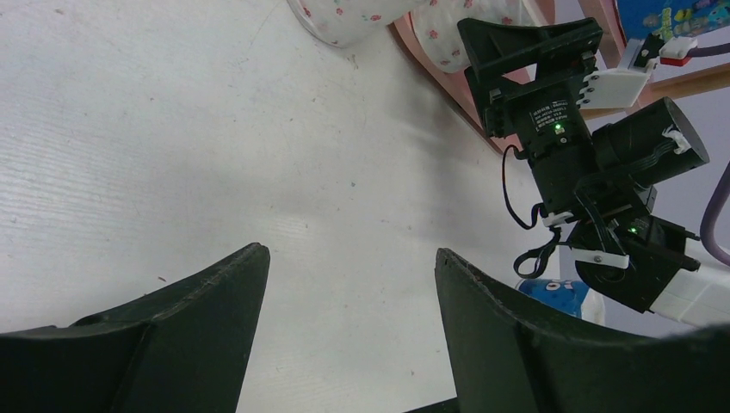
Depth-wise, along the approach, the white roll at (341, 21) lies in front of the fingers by 25cm.
